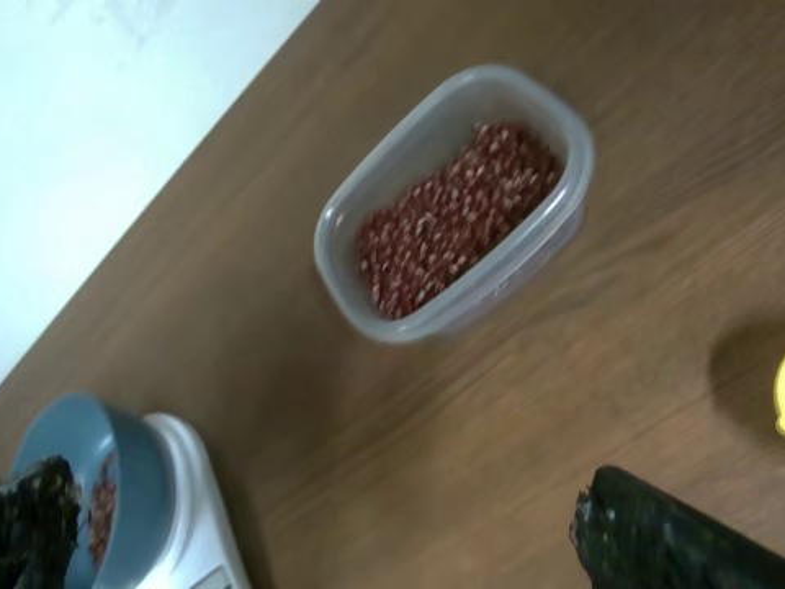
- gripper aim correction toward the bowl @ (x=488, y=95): right: 88 millimeters / up: 48 millimeters
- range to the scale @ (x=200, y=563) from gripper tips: 359 millimeters
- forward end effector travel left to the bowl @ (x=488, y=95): 260 millimeters
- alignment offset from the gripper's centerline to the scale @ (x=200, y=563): left: 103 millimeters / down: 278 millimeters
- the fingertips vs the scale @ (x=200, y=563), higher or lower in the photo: higher
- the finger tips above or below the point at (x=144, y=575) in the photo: above
